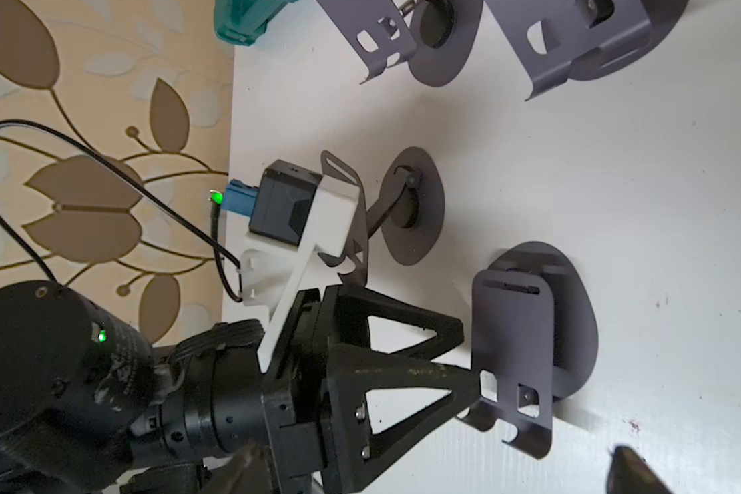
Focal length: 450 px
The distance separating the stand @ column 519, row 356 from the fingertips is sixteen centimetres.
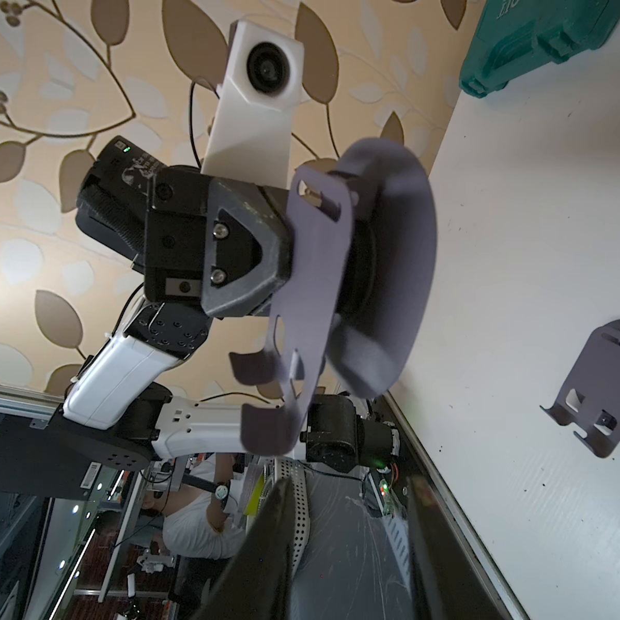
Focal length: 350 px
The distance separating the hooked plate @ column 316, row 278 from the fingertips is six centimetres.
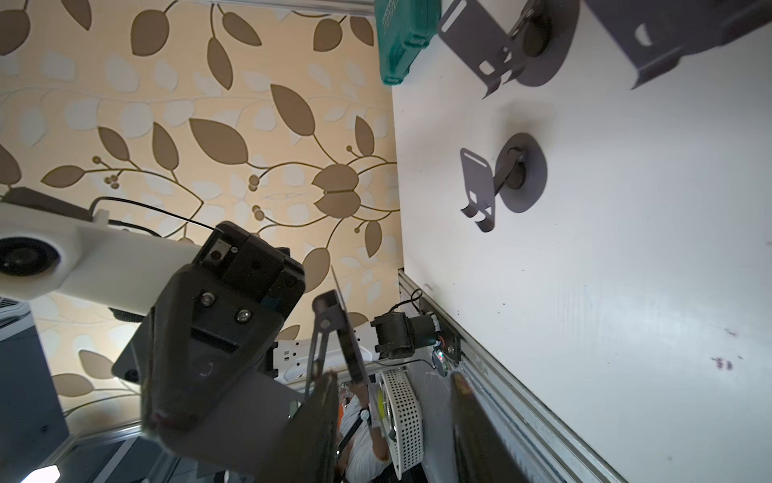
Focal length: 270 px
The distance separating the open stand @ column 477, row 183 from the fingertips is twenty-six centimetres.
